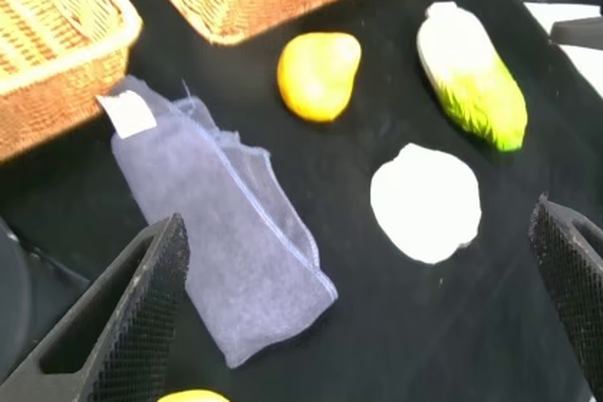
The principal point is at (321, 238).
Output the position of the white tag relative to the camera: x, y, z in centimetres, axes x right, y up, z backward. (-12.9, 8.5, -30.7)
